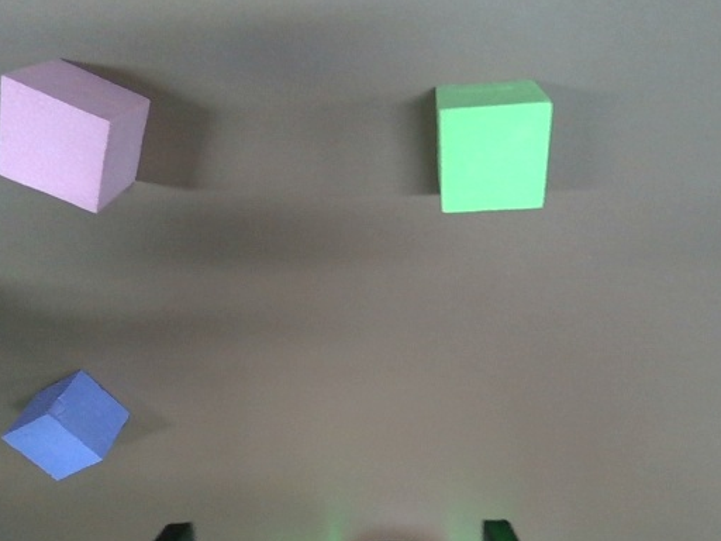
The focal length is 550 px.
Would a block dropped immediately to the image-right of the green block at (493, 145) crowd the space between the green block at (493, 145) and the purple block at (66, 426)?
no
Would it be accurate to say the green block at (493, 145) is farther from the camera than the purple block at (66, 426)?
no
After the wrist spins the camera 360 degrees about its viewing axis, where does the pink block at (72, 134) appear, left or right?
left
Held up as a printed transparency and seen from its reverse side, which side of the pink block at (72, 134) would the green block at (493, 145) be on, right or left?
left
